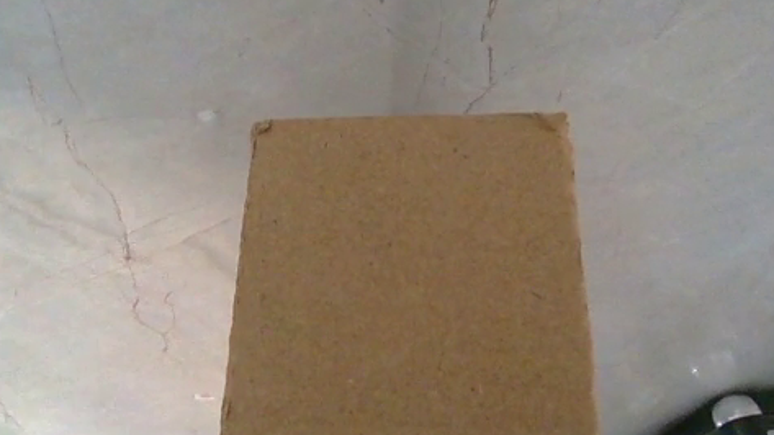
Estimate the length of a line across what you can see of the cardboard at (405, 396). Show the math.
Physical span ≈ 3.9 cm
Opposite edges: (227, 397), (591, 395)
Span in the image = √((591 − 227)² + (397 − 395)²) = 364 px
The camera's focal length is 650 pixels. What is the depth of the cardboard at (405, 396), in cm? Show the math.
Depth = focal length × physical span ÷ span in the image = 650 × 3.9 ÷ 364 = 7.0 cm
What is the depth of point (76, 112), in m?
0.130
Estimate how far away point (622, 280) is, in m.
0.218
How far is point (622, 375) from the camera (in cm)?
28.7
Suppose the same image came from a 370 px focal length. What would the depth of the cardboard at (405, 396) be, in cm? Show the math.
Depth = focal length × physical span ÷ span in the image = 370 × 3.9 ÷ 364 = 4.0 cm
